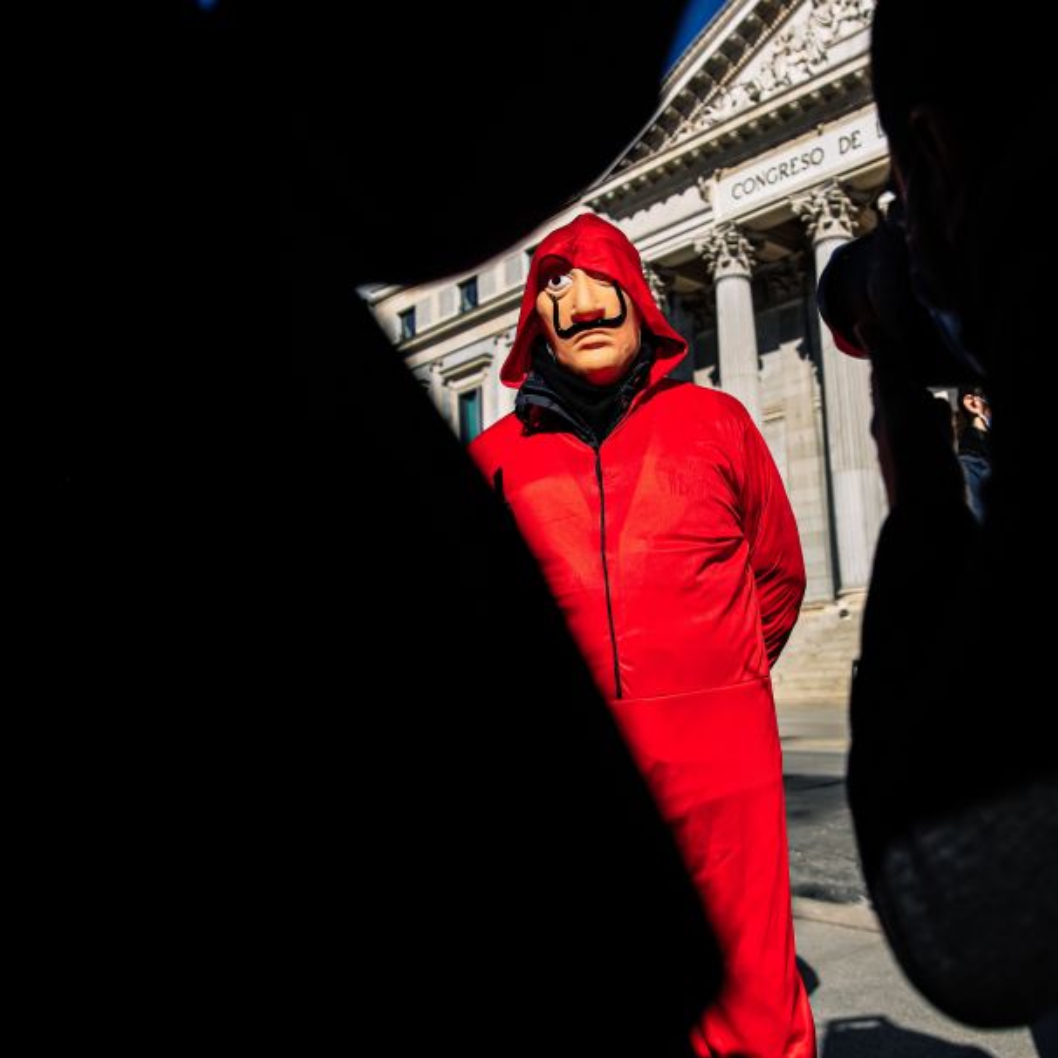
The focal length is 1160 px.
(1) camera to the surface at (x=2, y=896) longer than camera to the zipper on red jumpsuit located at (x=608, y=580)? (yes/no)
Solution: no
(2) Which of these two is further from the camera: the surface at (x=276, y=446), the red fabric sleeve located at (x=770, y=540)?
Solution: the red fabric sleeve located at (x=770, y=540)
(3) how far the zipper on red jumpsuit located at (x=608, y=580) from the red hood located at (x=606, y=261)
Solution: 69 centimetres
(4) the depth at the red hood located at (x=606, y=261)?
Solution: 228 centimetres
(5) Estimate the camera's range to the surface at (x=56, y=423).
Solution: 83 centimetres
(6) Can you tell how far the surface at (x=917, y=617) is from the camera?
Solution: 97 centimetres
